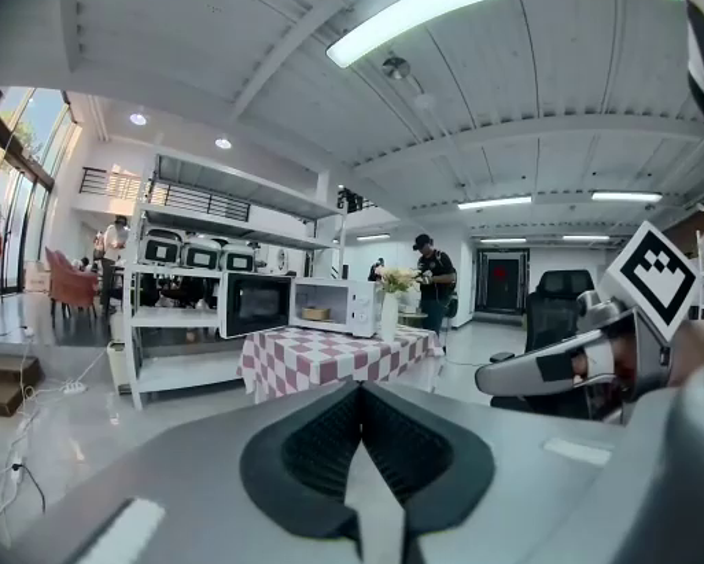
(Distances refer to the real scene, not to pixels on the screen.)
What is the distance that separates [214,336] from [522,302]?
621.5 cm

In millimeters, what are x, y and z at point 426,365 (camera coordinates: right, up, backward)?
(409, -468, -1059)

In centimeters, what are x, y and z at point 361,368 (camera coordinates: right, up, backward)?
(3.2, -30.6, -69.6)

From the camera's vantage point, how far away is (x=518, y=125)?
5.019 feet

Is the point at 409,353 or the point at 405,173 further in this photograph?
the point at 405,173

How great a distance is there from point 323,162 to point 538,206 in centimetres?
415.2

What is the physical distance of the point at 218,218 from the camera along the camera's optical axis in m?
1.432

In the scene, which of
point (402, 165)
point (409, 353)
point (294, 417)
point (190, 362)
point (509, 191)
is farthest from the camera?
point (509, 191)

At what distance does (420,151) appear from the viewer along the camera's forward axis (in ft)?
7.750

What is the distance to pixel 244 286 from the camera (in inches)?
29.71

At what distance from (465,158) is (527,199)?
1.164 meters

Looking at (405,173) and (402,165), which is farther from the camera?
(405,173)

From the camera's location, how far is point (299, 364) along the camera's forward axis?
0.617 metres

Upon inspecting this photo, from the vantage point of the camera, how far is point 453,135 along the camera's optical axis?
2046mm

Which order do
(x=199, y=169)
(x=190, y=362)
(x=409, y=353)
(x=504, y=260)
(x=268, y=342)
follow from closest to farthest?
(x=268, y=342) < (x=409, y=353) < (x=199, y=169) < (x=190, y=362) < (x=504, y=260)

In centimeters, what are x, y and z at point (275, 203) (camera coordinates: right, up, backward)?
(-87.9, 89.0, -221.2)

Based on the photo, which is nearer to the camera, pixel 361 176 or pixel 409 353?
pixel 409 353

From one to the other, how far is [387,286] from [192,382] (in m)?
1.674

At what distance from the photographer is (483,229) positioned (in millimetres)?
4565

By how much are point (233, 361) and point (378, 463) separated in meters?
2.219

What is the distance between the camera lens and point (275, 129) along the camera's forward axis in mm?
2162

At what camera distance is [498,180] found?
2.785m

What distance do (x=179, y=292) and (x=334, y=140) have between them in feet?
9.511
